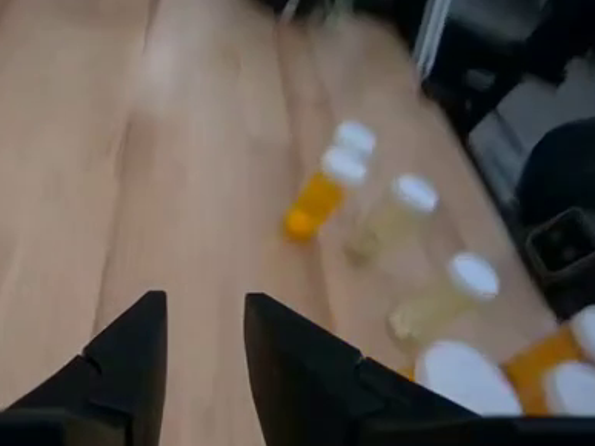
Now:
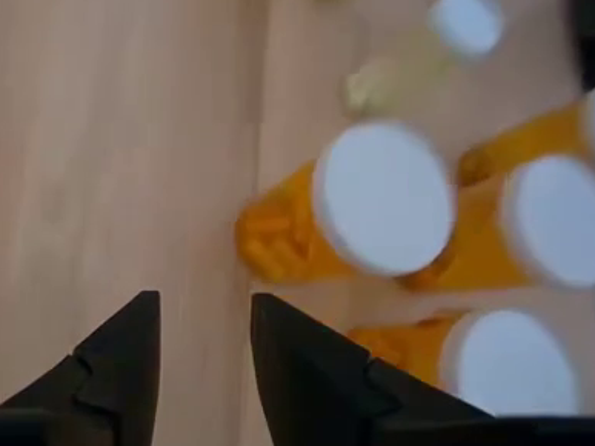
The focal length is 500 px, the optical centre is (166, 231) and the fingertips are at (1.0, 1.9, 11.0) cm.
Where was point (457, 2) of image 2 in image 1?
[463, 264]
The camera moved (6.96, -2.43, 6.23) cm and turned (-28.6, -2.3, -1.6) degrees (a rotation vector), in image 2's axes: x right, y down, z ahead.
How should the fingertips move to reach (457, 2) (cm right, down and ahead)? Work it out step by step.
Same point in image 1: (463, 264)
Lens distortion: small
With the camera's turn undone = (463, 264) rotated by (28.6, 2.3, 1.6) degrees = (524, 7)
Parallax in x = 524 - 457 = 67 px
Pixels from centre = 524 - 166 = 358 px
Depth = (focal length * move right - pixels from centre * move ahead) / parallax = (500 * 6.96 - 358 * 6.23) / 67 = (3480 - 2230.34) / 67 = 1249.66 / 67 = 18.7 cm
Right of the camera: about 11.1 cm
Down from the camera: about -8.7 cm
Offset = (right, down, depth) - fingertips = (11.1, -8.7, 18.7) - (1.0, 1.9, 11.0) = (10.1, -10.6, 7.7) cm
Would closing now pinch that exact spot? no
